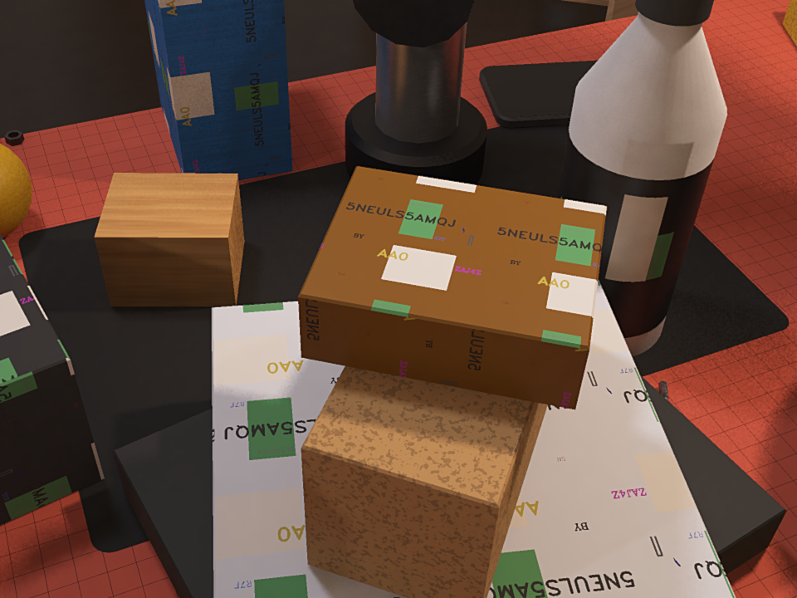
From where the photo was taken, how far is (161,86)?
23.90 inches

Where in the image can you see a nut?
(14, 138)

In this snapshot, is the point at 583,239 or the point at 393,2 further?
the point at 393,2

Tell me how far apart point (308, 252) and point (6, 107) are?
1548 mm

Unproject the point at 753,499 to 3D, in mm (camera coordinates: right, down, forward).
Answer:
(144, 81, 398)

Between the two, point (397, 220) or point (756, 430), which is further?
point (756, 430)

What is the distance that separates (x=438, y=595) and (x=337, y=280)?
0.355ft

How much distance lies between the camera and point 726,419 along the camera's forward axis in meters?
0.466

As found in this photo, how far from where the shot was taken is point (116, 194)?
501 mm

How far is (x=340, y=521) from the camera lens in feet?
1.021

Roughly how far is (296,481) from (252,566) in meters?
0.038

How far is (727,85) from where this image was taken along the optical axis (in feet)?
2.259

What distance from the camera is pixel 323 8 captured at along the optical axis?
221.4 centimetres

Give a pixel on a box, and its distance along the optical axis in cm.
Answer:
(457, 286), 30.3 cm

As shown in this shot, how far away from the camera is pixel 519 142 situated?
629 mm

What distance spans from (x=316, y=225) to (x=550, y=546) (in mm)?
270

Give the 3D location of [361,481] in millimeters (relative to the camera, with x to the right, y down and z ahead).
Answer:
(-11, 54, 293)

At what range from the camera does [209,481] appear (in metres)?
0.396

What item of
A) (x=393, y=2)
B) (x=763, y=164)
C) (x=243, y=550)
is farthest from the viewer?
(x=763, y=164)
